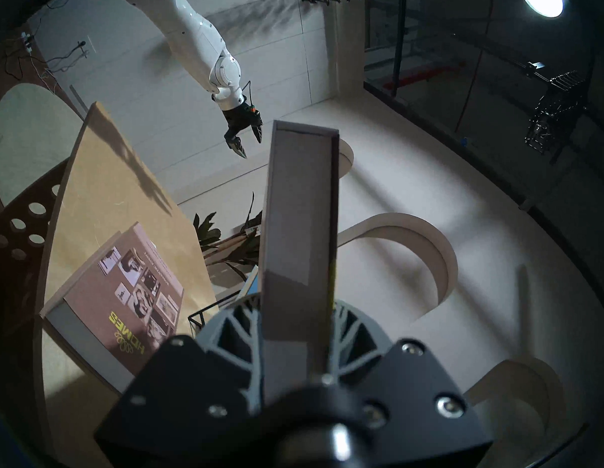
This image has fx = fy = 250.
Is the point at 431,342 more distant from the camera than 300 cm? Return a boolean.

False

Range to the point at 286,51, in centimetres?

Approx. 225.6 cm

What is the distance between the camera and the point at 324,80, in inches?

Approx. 105.3 in

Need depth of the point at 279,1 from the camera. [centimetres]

Approx. 186.1 cm

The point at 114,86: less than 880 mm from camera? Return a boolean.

False

